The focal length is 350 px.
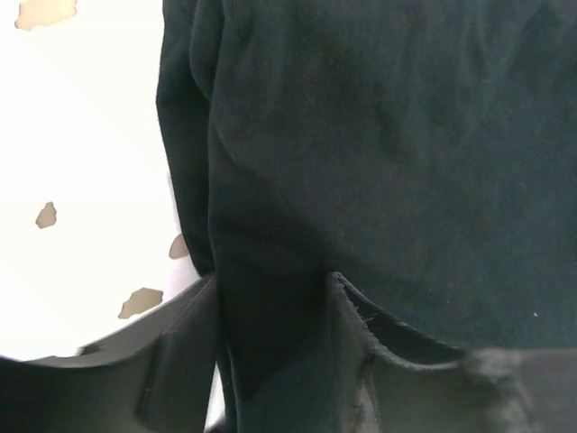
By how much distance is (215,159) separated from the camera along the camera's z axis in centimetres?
12.1

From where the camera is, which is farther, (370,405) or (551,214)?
(551,214)

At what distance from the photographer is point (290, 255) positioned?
0.135 meters

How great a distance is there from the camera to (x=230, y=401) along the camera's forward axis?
15.1 centimetres

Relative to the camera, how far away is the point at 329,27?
11.7 cm

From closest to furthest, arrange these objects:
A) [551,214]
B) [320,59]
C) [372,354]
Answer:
[372,354], [320,59], [551,214]

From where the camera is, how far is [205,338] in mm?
108

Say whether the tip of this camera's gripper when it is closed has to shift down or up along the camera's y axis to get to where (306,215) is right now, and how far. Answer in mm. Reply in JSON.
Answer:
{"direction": "up", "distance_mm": 26}

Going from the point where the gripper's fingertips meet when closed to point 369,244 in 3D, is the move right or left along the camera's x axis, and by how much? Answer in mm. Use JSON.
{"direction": "right", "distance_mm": 39}

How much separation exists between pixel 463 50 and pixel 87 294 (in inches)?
6.96

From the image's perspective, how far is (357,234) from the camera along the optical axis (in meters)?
0.143

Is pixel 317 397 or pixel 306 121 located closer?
pixel 306 121

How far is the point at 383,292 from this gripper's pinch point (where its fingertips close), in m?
0.050

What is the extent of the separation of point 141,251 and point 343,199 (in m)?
0.082

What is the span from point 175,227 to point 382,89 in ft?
0.317

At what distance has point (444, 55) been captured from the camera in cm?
13.7

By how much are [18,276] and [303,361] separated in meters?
0.112

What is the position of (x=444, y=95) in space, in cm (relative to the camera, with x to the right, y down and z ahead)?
(6.2, -5.1, 14.4)

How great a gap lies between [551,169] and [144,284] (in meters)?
0.200

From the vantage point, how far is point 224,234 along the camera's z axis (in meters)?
0.128

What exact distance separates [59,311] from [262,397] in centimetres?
8.7

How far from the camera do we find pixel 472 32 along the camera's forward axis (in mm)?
138

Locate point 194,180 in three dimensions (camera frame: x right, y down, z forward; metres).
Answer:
(-0.037, -0.014, 0.131)

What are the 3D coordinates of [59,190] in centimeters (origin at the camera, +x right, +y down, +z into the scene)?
(-8.3, -1.0, 12.2)

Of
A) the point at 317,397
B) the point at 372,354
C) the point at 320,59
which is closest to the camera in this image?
the point at 372,354

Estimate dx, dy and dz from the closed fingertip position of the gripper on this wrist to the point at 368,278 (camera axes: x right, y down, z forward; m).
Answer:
(0.040, 0.001, 0.003)

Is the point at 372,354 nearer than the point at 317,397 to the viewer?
Yes
